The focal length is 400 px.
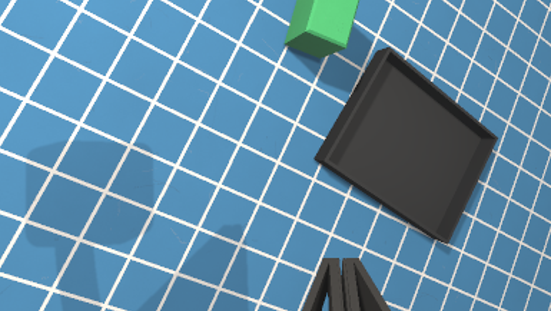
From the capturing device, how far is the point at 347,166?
25.7cm

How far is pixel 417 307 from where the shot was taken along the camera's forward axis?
0.284m

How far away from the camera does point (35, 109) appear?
0.208m

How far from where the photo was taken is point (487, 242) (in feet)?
0.983

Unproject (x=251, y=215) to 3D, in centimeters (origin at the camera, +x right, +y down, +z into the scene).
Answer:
(-1.3, 3.5, 24.4)

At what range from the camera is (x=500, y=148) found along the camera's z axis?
0.979 ft

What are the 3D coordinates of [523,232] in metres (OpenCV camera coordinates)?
(0.196, 0.060, 0.310)

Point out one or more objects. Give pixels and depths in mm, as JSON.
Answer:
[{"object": "tray", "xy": [408, 145], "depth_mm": 270}, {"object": "block", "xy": [324, 16], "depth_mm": 208}]

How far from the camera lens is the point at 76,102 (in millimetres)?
213

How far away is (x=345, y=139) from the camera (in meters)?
0.256

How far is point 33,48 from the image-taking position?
8.07 inches
